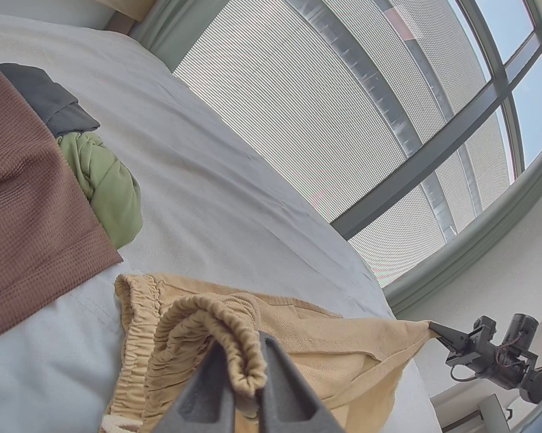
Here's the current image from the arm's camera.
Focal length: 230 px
hey which is further back, the point at (238, 342) or the point at (238, 124)
Answer: the point at (238, 124)
hey which is further back, the point at (116, 378) or the point at (223, 110)
Answer: the point at (223, 110)
hey which is further back, the point at (320, 244) or the point at (129, 359)
Answer: the point at (320, 244)
